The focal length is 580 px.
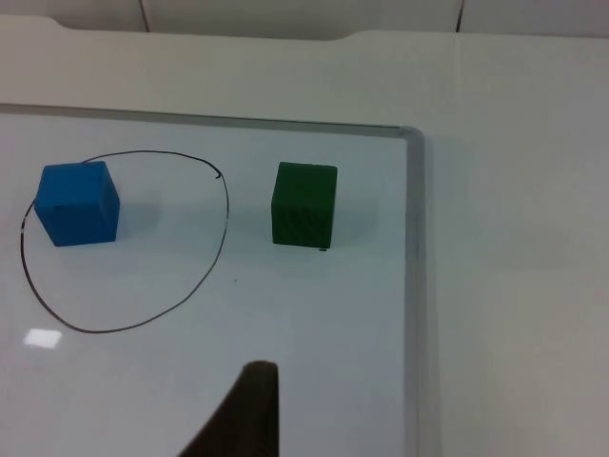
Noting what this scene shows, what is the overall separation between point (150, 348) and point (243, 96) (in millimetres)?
321

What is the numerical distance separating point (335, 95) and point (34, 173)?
31.4 cm

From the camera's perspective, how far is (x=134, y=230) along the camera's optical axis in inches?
19.76

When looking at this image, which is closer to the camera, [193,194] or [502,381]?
[502,381]

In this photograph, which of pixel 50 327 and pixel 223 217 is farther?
pixel 223 217

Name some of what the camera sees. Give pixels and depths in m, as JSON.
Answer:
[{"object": "blue cube", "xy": [79, 202], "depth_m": 0.455}, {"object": "green cube", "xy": [303, 204], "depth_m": 0.450}]

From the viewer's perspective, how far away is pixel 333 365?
1.357 feet

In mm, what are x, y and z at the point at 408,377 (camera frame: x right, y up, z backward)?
(74, -93, -407)

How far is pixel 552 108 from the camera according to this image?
611 mm

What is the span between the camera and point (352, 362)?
1.362 ft

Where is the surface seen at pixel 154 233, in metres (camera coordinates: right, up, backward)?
(-0.128, 0.010, -0.500)

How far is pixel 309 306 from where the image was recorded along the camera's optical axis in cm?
44.7

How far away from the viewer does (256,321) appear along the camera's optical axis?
439mm

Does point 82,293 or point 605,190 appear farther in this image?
point 605,190

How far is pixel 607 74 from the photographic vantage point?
64.8cm

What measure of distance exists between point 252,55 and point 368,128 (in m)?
0.190

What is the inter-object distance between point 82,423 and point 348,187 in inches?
11.56

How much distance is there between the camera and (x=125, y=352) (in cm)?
42.4
